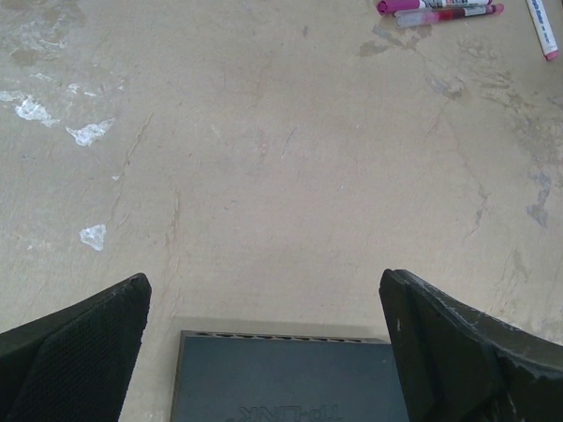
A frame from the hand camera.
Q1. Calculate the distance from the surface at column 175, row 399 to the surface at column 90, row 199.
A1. 142 mm

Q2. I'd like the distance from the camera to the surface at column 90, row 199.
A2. 271 mm

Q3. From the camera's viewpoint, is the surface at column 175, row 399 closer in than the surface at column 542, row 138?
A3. yes

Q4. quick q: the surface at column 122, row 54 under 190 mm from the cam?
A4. no

